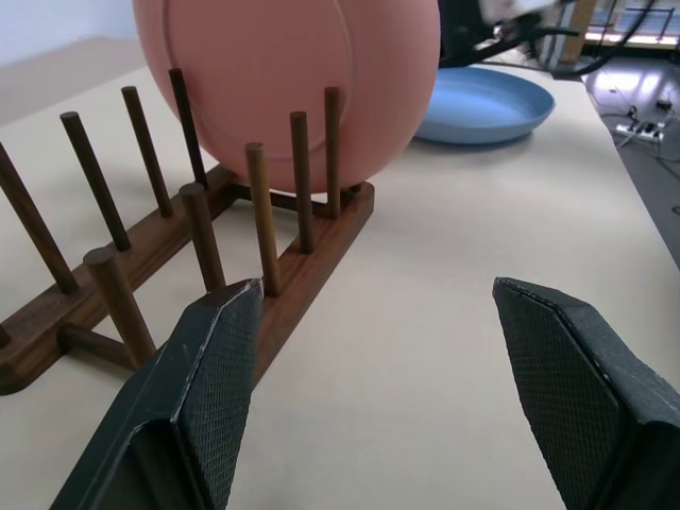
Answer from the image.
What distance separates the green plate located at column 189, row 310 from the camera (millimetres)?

No green plate in view, so I can't say.

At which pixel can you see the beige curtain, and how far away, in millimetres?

I can't spot any beige curtain.

Find the distance between point column 527, row 16 and the camera. Measure in millimetres.

Estimated at 289 mm.

Between point column 508, row 151 and the rack located at column 307, row 255, what's the distance (millimetres)?

The distance is about 230 mm.

At which pixel can you see the pink plate, and how far away, in millimetres?

column 286, row 65, 206 mm

